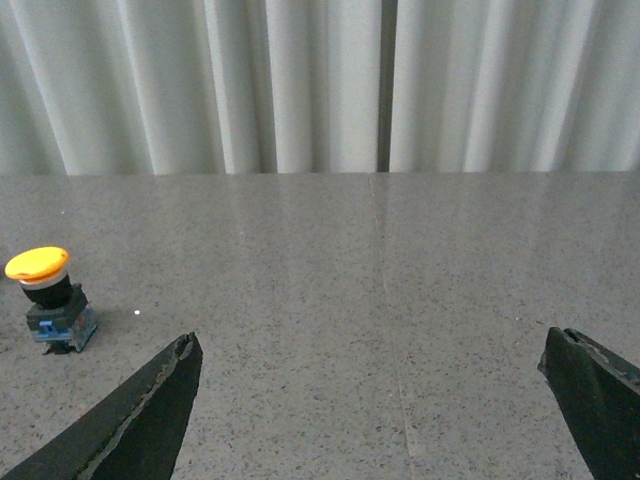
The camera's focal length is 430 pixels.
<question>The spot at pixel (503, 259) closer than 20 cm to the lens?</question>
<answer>No</answer>
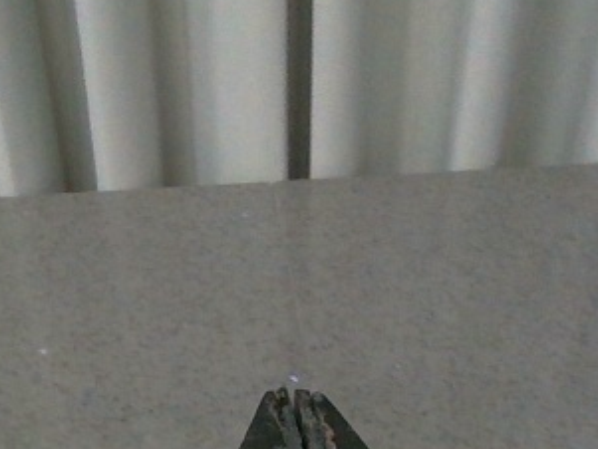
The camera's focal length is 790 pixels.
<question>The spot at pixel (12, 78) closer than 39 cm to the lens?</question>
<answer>No</answer>
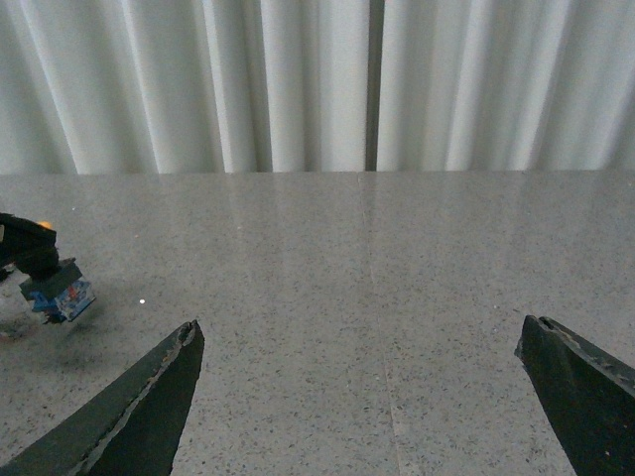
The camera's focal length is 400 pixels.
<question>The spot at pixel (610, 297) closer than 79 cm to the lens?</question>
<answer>Yes</answer>
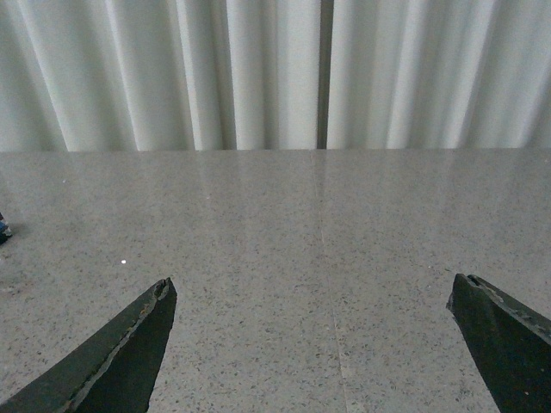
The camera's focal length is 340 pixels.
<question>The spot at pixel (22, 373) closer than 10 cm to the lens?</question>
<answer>No</answer>
